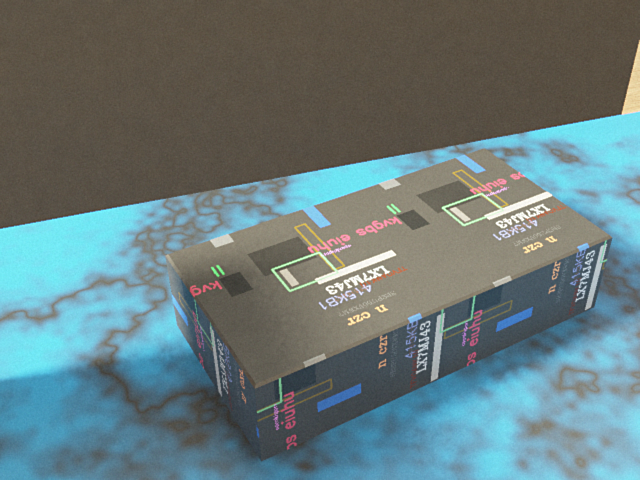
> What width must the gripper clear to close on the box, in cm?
7
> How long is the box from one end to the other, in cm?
14
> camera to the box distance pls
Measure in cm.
25
